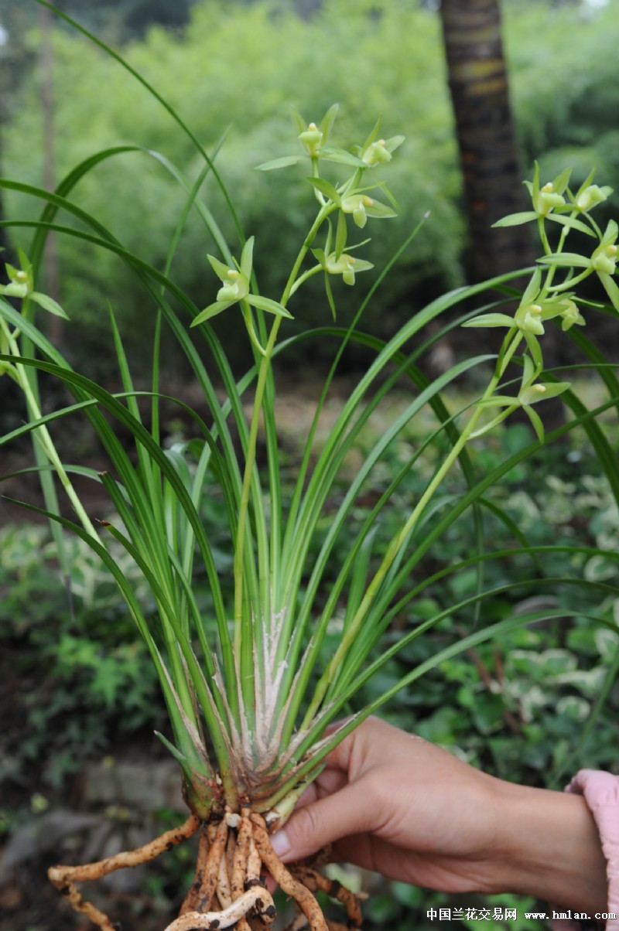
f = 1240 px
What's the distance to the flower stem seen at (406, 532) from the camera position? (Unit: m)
I'd say 0.674 meters.
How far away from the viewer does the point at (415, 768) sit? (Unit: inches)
28.9 inches from the camera.
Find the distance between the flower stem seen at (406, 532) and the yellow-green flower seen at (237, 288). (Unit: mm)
Estimated: 174 millimeters.
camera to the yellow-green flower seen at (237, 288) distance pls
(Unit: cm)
The depth is 57.9 centimeters.
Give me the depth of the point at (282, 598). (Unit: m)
I'd estimate 0.690 meters.
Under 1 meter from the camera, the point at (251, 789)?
yes
